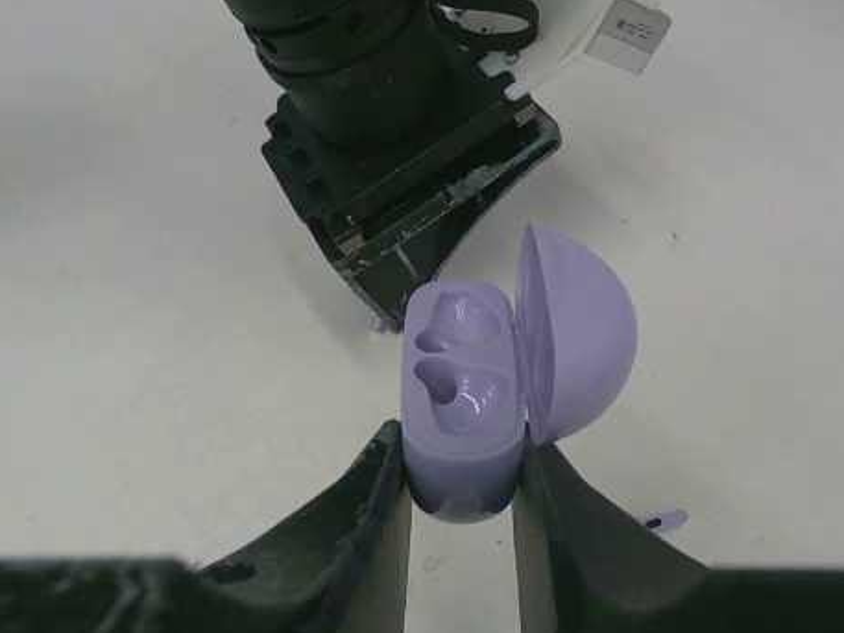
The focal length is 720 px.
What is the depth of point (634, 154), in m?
0.42
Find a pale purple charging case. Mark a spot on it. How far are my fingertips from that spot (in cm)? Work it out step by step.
Where the fingertips would meet: at (464, 439), depth: about 14.9 cm
Pale purple charging case: at (492, 368), depth: about 12.2 cm
Forward = object depth - fingertip depth = 12.2 - 14.9 = -2.7 cm
Right of the fingertips: about 0.5 cm
Down from the fingertips: about -1.5 cm
Straight-line distance = sqrt(forward^2 + right^2 + down^2) = sqrt((-2.7)^2 + 0.5^2 + (-1.5)^2) = 3.1 cm
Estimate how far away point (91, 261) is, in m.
0.37
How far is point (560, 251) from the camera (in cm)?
12.1
